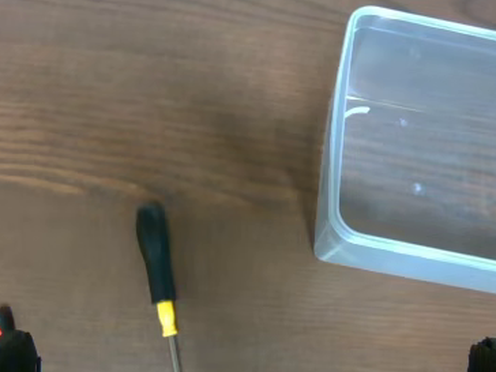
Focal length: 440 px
- How far in front of the tool tip does the screwdriver at pixel (154, 270) sit along the approach axis, ignoring sideways offset? Answer in cm. Digits only.
= 20.2
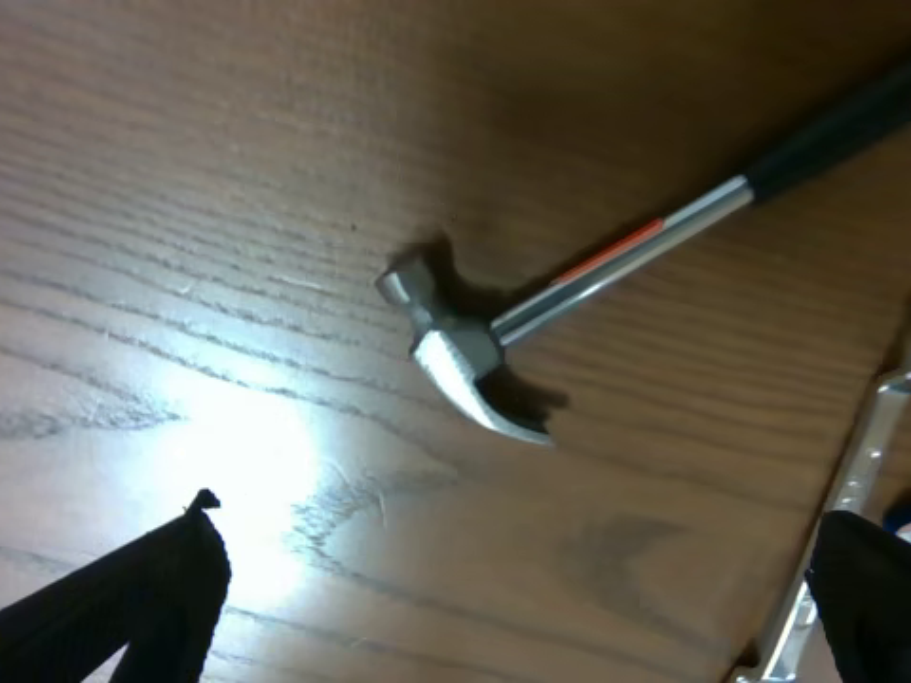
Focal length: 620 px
- How far in front of the tool tip does the wrench at pixel (875, 446) sit along the approach axis, ignoring sideways offset? Answer in cm. Digits only.
= 10.2
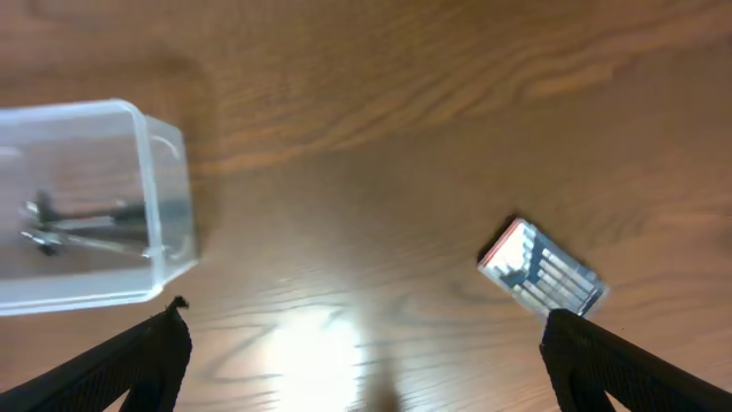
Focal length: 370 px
- How far in front of the tool tip does the bit pack at pixel (540, 271) sit along the approach axis, ignoring sideways offset? Answer in cm. Digits only.
= 27.8
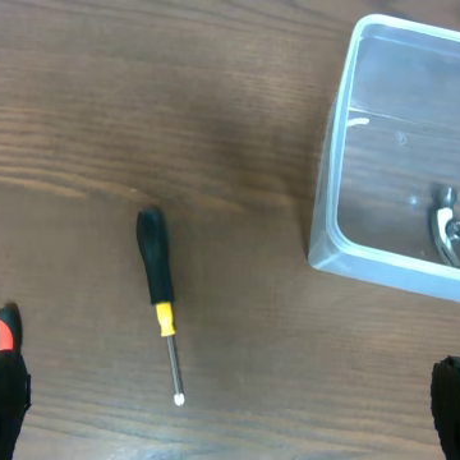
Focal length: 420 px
- How far in front of the tool tip does the screwdriver at pixel (157, 300) sit along the approach axis, ignoring sideways offset? Answer in cm. Digits only.
= 18.6
